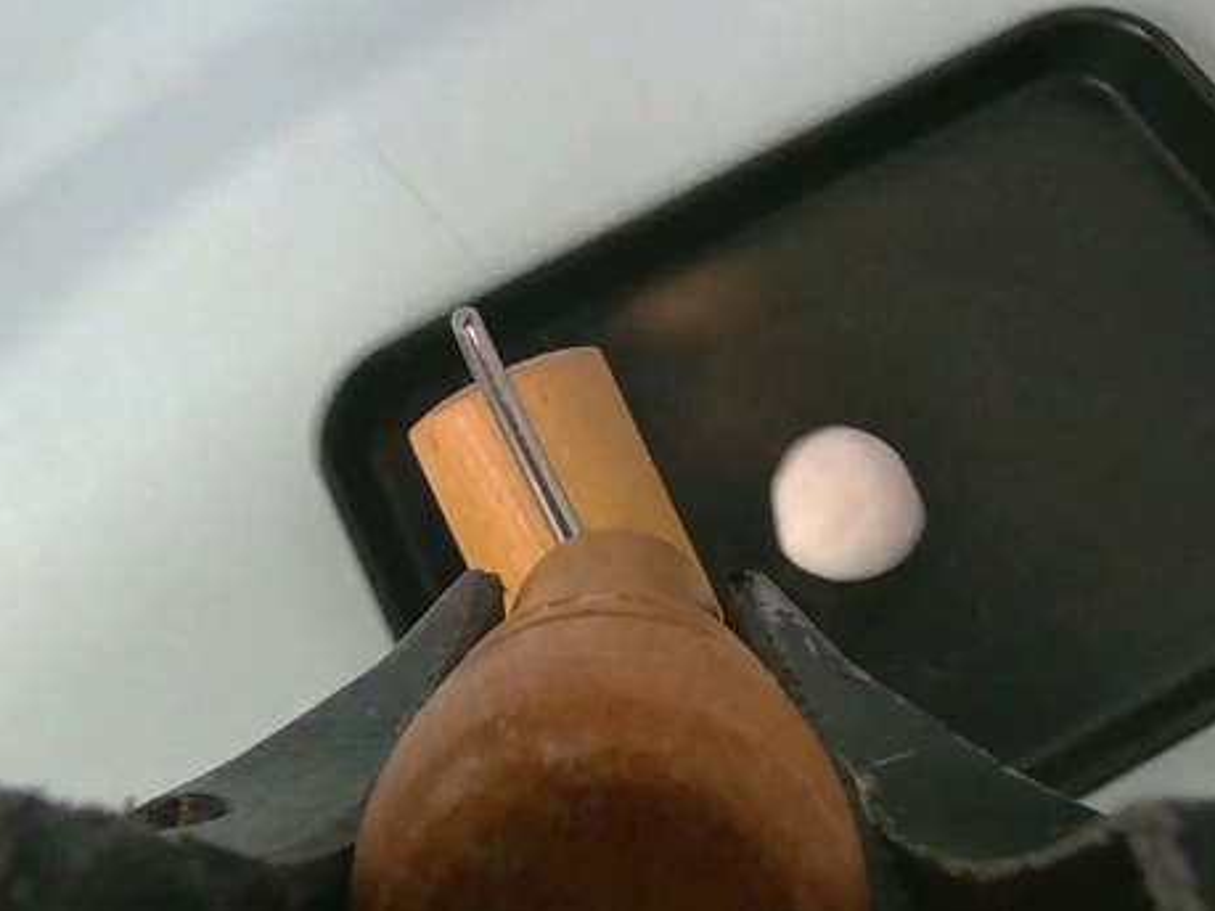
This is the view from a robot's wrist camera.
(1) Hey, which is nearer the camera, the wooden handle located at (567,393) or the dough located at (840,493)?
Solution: Weighing the wooden handle located at (567,393) against the dough located at (840,493) for camera distance, the nearer is the wooden handle.
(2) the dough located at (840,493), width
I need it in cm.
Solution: Side to side, the width of the dough located at (840,493) is about 4.6 cm.
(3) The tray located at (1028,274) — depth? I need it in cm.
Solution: Seen from the camera, the tray located at (1028,274) lies at a depth of 41.3 cm.
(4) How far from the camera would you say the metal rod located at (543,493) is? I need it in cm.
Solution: The camera is separated from the metal rod located at (543,493) by 18.6 cm.
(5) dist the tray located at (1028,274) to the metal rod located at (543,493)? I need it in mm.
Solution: The straight-line distance between the tray located at (1028,274) and the metal rod located at (543,493) is 287 mm.
